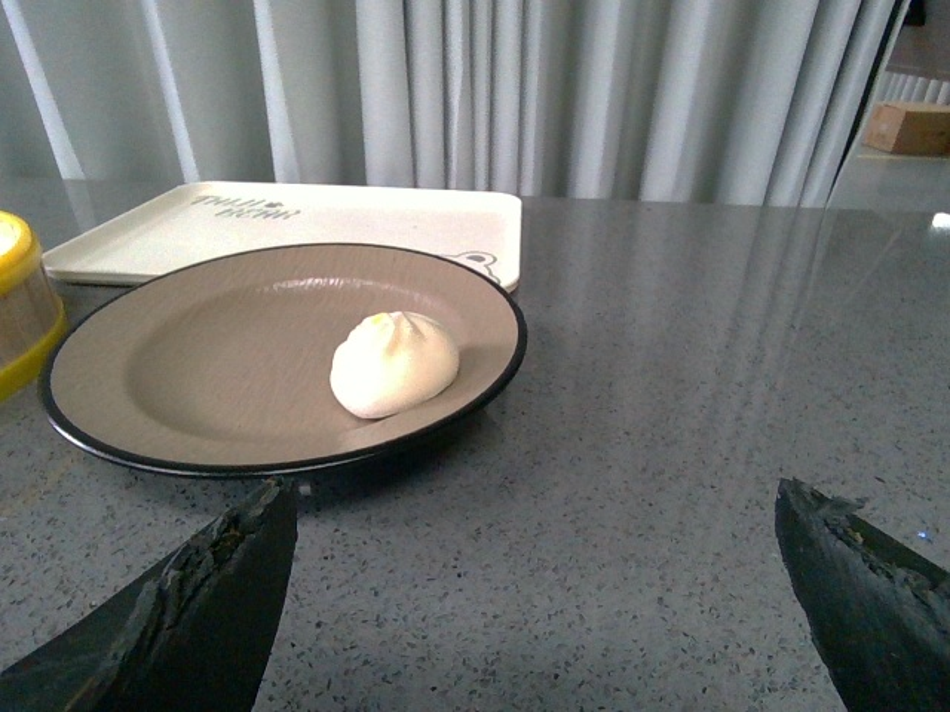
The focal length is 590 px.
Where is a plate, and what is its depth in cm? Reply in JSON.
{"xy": [196, 377], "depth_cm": 30.0}
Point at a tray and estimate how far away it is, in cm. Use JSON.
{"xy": [196, 223], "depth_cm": 59.5}
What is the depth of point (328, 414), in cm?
28.3
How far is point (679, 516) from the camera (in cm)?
25.2
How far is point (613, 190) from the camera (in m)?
0.717
